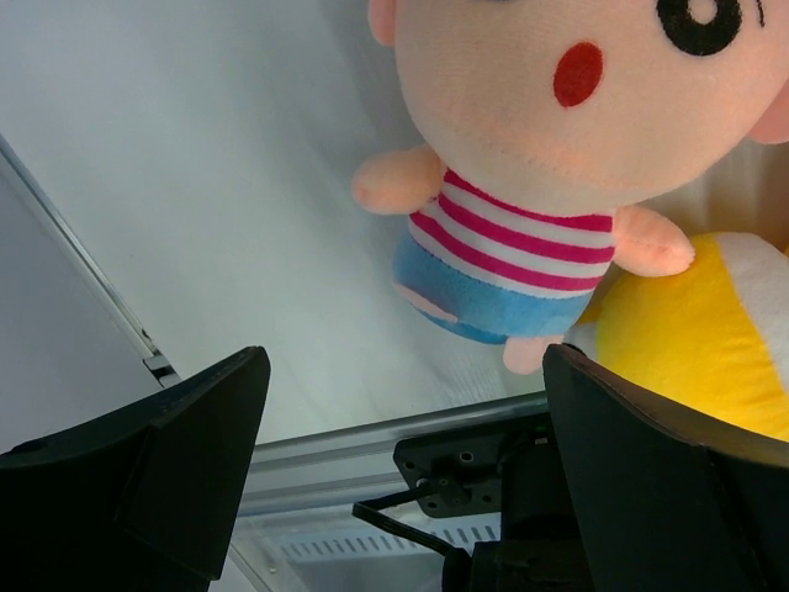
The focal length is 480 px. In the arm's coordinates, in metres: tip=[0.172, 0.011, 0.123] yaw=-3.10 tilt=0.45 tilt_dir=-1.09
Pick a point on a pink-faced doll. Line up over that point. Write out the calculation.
Pink-faced doll: pixel (518, 160)
Where the gripper would land: (427, 296)
Offset right in the image ≈ 0.029 m
Offset up in the image ≈ 0.057 m
Image right, in the arm's axes = (cos(yaw), sin(yaw)) = (cos(-3.10), sin(-3.10)) = (-0.999, -0.042)
Image up, in the arm's axes = (-sin(yaw), cos(yaw)) = (0.042, -0.999)
Move = offset right * image right + offset up * image up = 0.029 * (-0.999, -0.042) + 0.057 * (0.042, -0.999) = (-0.027, -0.058) m
New position = tip + move = (0.172, 0.011) + (-0.027, -0.058) = (0.145, -0.047) m
Distance to move = sqrt((-0.027)^2 + (-0.058)^2) = 0.064 m
Lined up to begin with (within 0.02 m)? 0.064 >= 0.02, so no
